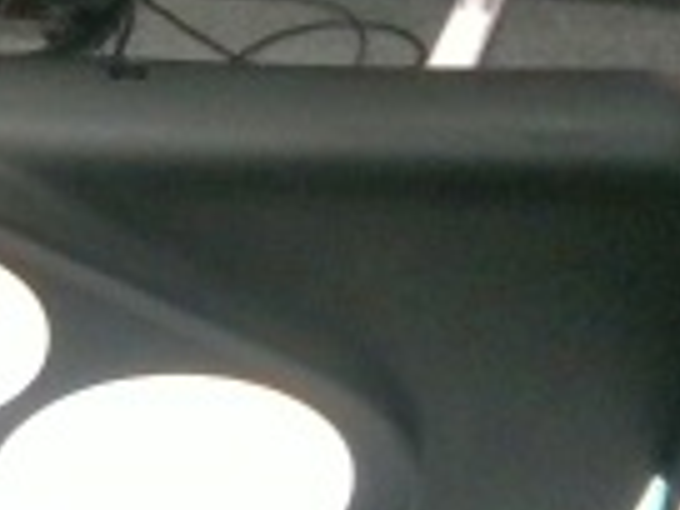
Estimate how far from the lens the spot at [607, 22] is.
176.0 cm
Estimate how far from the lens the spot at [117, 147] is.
7.0 cm
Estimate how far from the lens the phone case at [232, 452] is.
8.2 cm
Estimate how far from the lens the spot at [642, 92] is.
8.0 cm
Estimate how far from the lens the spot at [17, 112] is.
6.9 cm
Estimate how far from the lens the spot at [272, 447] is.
8.3 cm
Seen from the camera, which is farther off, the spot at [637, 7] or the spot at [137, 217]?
The spot at [637, 7]
